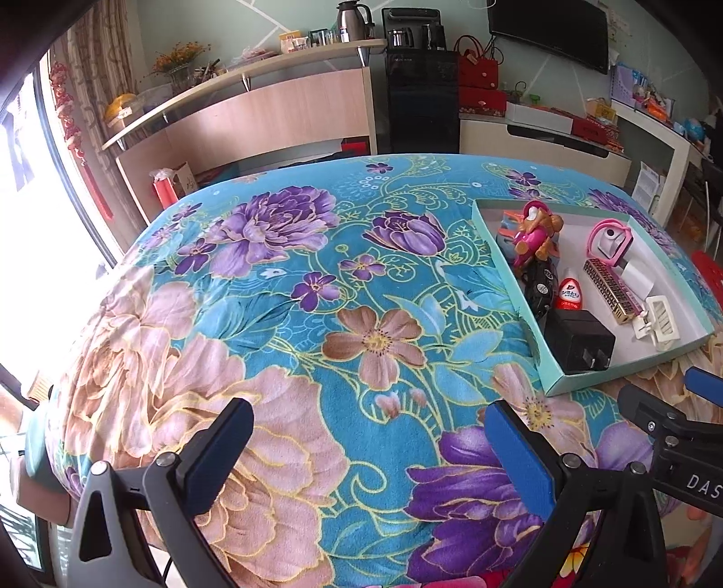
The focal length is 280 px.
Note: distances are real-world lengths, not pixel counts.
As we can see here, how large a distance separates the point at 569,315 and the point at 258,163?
1.860m

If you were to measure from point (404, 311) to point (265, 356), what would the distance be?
0.118m

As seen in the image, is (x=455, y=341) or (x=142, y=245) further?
(x=142, y=245)

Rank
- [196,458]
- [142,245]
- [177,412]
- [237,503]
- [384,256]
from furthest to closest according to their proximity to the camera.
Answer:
1. [142,245]
2. [384,256]
3. [177,412]
4. [237,503]
5. [196,458]

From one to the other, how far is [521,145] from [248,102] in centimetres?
146.3

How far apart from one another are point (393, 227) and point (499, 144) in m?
1.303

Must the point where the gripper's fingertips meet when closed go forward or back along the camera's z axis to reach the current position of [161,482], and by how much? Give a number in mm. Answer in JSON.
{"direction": "back", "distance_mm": 80}

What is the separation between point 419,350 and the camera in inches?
7.94

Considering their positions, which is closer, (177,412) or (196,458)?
(196,458)

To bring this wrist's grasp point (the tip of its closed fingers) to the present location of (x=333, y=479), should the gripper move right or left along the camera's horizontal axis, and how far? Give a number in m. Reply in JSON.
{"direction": "left", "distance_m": 0.020}

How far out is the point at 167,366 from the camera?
8.29 inches

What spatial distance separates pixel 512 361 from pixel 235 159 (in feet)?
5.678

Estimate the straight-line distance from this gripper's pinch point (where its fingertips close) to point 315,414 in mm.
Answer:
65

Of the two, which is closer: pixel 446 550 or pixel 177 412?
pixel 446 550

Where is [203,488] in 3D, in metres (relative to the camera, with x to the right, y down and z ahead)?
(-0.049, 0.051, 0.061)

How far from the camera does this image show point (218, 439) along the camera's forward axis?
0.077m

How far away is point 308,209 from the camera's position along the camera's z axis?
0.355 meters

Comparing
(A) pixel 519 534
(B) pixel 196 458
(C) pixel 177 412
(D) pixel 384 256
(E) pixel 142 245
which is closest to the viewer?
(B) pixel 196 458

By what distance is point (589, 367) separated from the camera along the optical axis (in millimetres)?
128

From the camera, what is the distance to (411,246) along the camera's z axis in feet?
0.936

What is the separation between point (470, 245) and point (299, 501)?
0.280 meters

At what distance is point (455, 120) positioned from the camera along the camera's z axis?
1025 millimetres

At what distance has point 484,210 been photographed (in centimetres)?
29.4

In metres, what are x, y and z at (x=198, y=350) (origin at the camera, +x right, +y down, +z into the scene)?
(-0.153, 0.028, 0.218)

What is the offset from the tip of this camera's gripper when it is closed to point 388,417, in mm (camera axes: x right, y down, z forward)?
(15, 29, 41)

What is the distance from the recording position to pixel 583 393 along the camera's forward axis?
16.0 cm

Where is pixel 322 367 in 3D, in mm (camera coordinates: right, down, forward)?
(-32, 35, 199)
